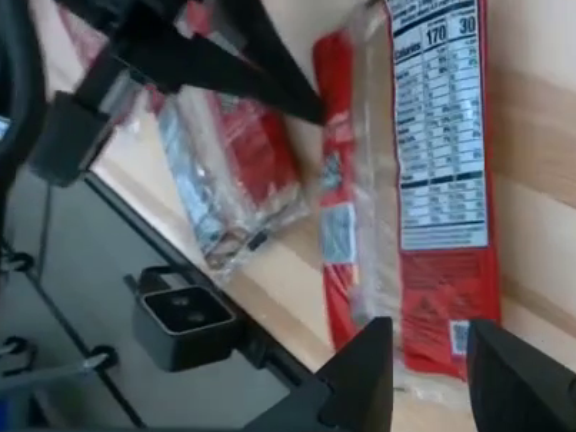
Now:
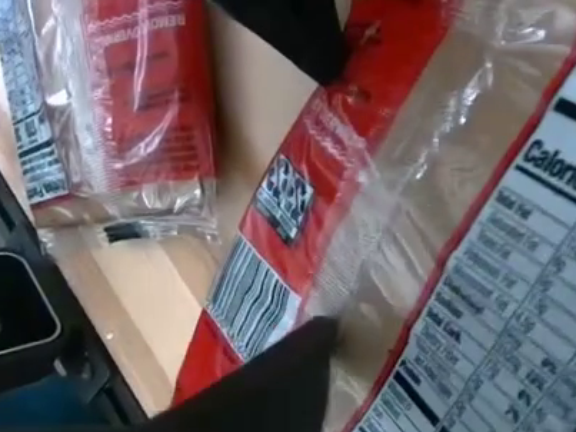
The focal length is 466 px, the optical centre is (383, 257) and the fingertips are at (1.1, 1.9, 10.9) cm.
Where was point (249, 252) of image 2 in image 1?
[327, 212]
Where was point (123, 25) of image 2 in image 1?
[237, 128]
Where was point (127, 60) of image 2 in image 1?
[242, 145]
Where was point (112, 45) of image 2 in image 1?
[233, 139]
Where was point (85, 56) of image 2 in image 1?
[222, 153]
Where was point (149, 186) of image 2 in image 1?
[267, 202]
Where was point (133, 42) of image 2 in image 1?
[243, 134]
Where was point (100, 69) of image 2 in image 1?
[232, 156]
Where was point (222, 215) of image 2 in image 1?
[310, 203]
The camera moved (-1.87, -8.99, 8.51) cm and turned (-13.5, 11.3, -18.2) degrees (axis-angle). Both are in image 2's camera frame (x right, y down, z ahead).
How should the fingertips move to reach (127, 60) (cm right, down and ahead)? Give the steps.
Match in image 1: (242, 145)
Lens distortion: small
Corrected for the turn = (242, 145) rotated by (13.5, -11.3, 18.2) degrees = (185, -58)
Parallax in y = -58 - 60 = -118 px
Pixels from centre = -58 - 257 = -315 px
Depth = (focal length * move down - pixels from centre * move ahead) / parallax = (466 * (-8.99) - (-315) * 8.51) / (-118) = (-4189.34 - (-2680.65)) / (-118) = -1508.69 / (-118) = 12.8 cm
Right of the camera = (x - centre x) * depth / focal length = (127 - 383) * 12.8 / 466 = -7.0 cm
Down from the camera = (y - centre y) * depth / focal length = (60 - 257) * 12.8 / 466 = -5.4 cm
From the fingertips = (right, down, depth) - fingertips = (-7.0, -5.4, 12.8) - (1.1, 1.9, 10.9) = (-8.1, -7.3, 1.9) cm
Between the fingers? no
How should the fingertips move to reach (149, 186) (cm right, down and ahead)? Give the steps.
Match in image 1: (267, 202)
Lens distortion: small
Corrected for the turn = (267, 202) rotated by (13.5, -11.3, 18.2) degrees = (198, 23)
Parallax in y = 23 - 186 = -163 px
Pixels from centre = 23 - 257 = -234 px
Depth = (focal length * move down - pixels from centre * move ahead) / parallax = (466 * (-8.99) - (-234) * 8.51) / (-163) = (-4189.34 - (-1991.34)) / (-163) = -2198 / (-163) = 13.5 cm
Right of the camera = (x - centre x) * depth / focal length = (149 - 383) * 13.5 / 466 = -6.8 cm
Down from the camera = (y - centre y) * depth / focal length = (186 - 257) * 13.5 / 466 = -2.1 cm
From the fingertips = (right, down, depth) - fingertips = (-6.8, -2.1, 13.5) - (1.1, 1.9, 10.9) = (-7.9, -4.0, 2.6) cm
Between the fingers? no
